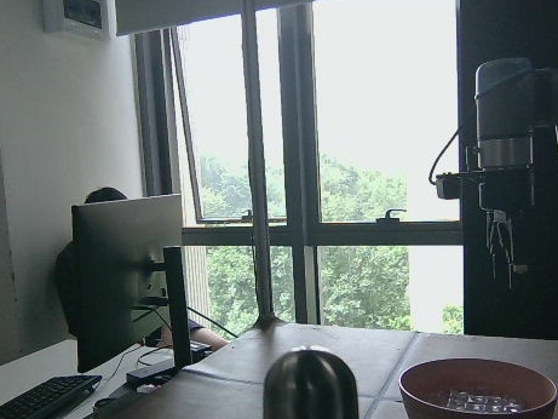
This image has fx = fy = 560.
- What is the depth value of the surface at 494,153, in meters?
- approximately 0.81 metres
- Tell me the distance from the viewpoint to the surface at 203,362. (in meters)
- approximately 1.18 metres
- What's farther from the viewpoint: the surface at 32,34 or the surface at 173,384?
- the surface at 32,34
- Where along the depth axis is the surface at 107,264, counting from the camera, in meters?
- approximately 1.15 metres
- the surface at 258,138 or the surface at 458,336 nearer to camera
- the surface at 458,336
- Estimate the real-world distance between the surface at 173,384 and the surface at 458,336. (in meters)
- approximately 0.65 metres
